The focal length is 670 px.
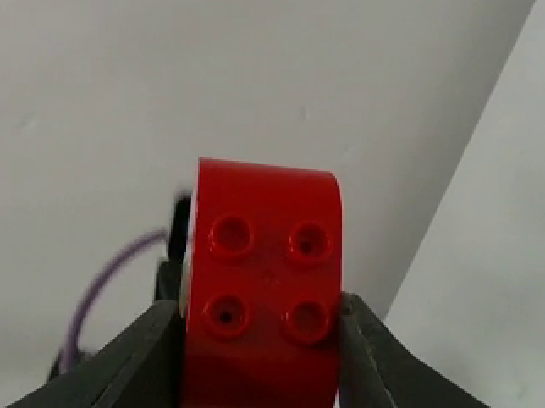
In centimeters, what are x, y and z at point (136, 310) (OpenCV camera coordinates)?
(-15.8, 12.4, 77.7)

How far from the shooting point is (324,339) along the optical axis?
0.129 m

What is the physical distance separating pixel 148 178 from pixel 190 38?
0.160 metres

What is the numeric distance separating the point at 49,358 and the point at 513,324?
0.533 metres

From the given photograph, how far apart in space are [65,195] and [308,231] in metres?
0.655

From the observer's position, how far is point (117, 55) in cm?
72.1

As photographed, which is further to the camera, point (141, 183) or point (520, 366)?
point (141, 183)

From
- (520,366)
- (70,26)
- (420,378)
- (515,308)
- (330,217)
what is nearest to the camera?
(420,378)

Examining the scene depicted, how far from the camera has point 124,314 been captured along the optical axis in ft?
2.548

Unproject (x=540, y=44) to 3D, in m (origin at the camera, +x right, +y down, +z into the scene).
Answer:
(0.253, -0.150, 0.628)

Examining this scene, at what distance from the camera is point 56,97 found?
2.372ft

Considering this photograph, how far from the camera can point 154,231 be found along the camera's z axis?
0.764 m

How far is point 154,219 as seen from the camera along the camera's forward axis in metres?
0.762

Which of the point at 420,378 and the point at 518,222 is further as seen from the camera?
the point at 518,222

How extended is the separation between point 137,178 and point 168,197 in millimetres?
39

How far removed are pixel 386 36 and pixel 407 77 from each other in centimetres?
5.1

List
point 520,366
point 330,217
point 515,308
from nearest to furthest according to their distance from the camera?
1. point 330,217
2. point 520,366
3. point 515,308

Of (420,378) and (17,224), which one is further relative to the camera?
(17,224)

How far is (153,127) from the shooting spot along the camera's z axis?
74.1 cm

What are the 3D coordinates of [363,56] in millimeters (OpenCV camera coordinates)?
(101, -164, 748)

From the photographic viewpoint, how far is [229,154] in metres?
0.756

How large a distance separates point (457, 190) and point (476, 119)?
137 millimetres

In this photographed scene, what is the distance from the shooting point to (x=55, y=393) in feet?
0.300
